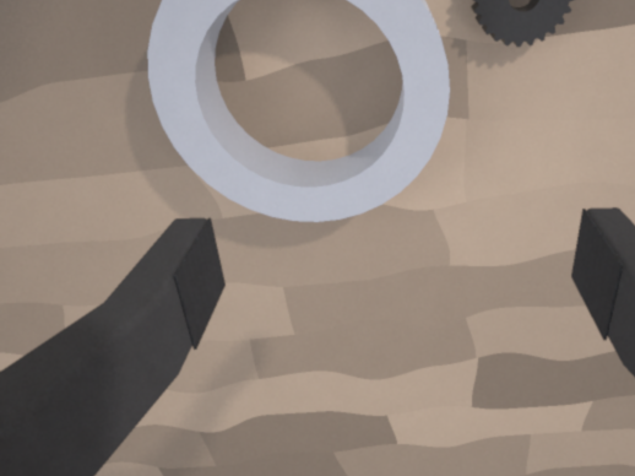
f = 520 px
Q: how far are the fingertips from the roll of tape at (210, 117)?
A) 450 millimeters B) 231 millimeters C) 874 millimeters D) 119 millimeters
D
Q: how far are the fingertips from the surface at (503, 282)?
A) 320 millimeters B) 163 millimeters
B
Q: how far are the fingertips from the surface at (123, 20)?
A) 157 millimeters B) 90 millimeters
A
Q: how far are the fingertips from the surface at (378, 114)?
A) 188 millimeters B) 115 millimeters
B
